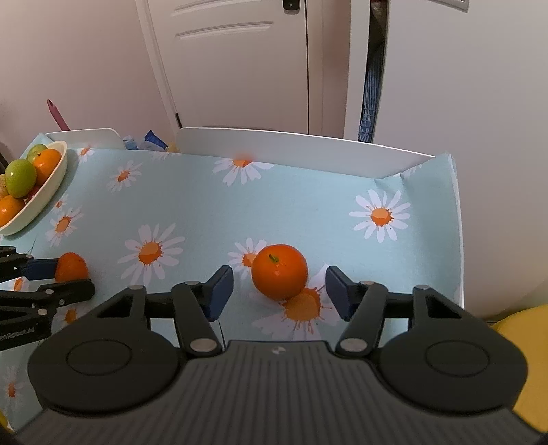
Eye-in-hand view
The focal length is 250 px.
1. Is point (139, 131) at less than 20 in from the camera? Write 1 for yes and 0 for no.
0
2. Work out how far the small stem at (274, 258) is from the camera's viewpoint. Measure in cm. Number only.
15.6
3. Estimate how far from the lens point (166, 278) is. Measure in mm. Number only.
184
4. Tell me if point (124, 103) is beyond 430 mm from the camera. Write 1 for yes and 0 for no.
1
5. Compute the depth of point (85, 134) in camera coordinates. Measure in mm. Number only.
310
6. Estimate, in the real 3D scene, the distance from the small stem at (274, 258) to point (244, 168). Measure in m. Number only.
0.126
